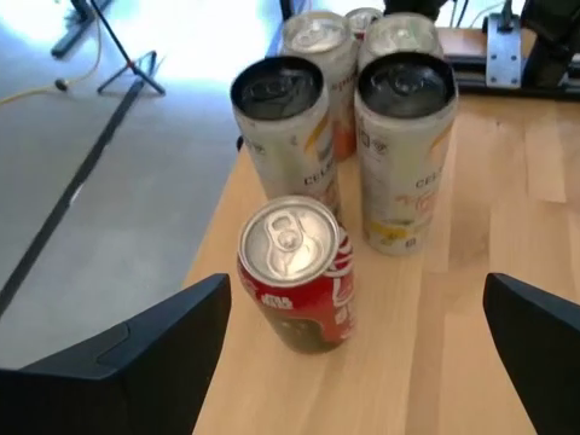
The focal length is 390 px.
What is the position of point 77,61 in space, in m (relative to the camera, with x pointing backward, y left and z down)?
(-2.390, 1.247, -0.924)

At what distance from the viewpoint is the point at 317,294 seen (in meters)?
0.20

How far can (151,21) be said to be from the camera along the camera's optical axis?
2531 millimetres

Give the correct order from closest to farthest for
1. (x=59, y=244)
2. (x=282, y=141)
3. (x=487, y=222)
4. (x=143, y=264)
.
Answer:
(x=282, y=141), (x=487, y=222), (x=143, y=264), (x=59, y=244)

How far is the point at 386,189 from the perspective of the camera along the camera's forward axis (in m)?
0.24

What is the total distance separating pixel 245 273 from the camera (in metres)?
0.20

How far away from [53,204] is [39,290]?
16.51 inches

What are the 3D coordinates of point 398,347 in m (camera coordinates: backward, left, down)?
(-0.282, -0.080, 0.096)

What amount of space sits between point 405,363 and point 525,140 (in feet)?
1.39

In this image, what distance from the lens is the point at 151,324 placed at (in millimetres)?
75

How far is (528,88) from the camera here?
56.7 centimetres

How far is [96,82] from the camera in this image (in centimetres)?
224.4

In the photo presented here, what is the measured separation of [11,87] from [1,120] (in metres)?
0.27

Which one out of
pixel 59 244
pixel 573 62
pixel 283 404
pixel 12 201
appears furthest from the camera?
pixel 12 201

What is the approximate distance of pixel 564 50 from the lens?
1.664 ft

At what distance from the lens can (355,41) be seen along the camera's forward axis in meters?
0.30

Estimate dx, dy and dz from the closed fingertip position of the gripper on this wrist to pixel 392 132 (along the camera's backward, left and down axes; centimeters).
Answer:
(-9.4, -3.6, -6.5)

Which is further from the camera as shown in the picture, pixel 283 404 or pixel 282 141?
pixel 283 404

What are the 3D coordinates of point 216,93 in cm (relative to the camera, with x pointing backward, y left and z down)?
(-205.2, 37.3, -63.9)

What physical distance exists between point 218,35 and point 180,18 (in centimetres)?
34.6

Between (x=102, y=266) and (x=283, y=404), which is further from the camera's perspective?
(x=102, y=266)

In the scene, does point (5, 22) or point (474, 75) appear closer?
point (474, 75)

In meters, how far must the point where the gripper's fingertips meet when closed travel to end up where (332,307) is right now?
0.11

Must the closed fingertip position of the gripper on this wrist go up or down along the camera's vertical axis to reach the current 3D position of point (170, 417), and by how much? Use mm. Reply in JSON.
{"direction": "down", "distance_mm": 18}

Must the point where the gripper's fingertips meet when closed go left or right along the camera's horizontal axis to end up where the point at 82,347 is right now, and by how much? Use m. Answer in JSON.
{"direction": "left", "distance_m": 0.052}

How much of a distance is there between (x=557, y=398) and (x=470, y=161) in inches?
20.33

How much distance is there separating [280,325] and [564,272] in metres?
0.38
